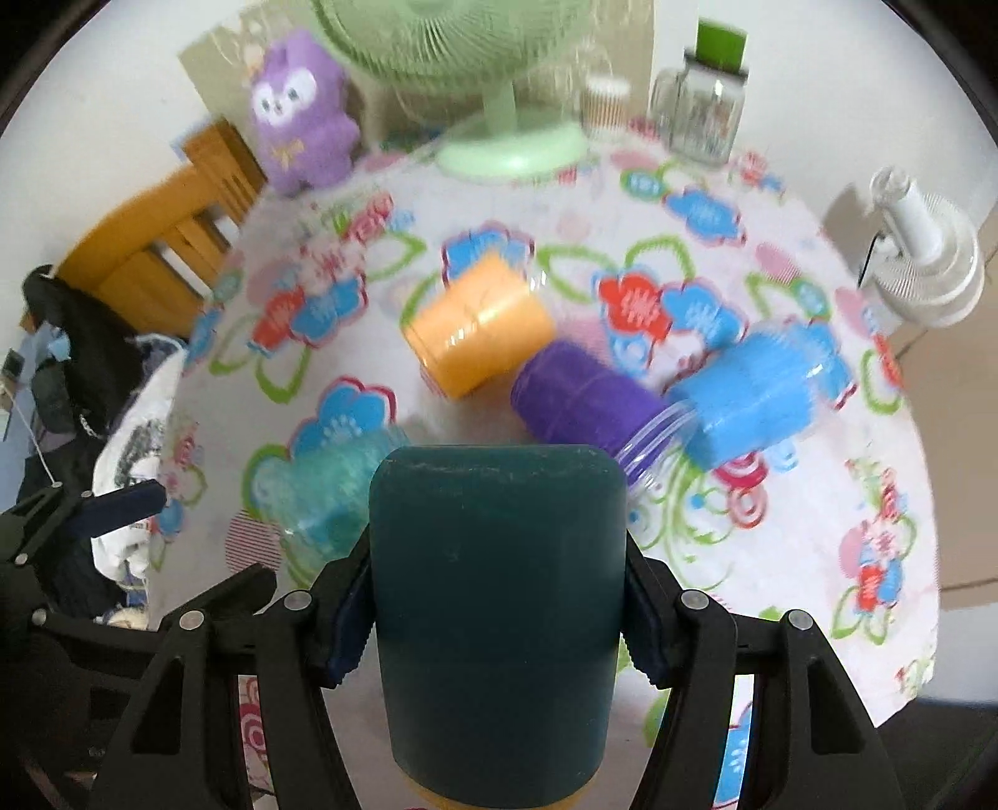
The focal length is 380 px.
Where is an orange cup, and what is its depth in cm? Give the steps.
Location: (486, 324)
Edge pixels: (426, 369), (530, 289)
Size in pixels = √((530 − 426)² + (369 − 289)²) = 131 px
Real size ≈ 7.0 cm
Depth = focal length × real size ÷ size in pixels = 380 × 7.0 ÷ 131 = 20.3 cm
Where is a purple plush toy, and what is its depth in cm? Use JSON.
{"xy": [306, 133], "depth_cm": 29.8}
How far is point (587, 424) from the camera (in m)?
0.165
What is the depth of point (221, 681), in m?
0.052
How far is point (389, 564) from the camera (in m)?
0.081
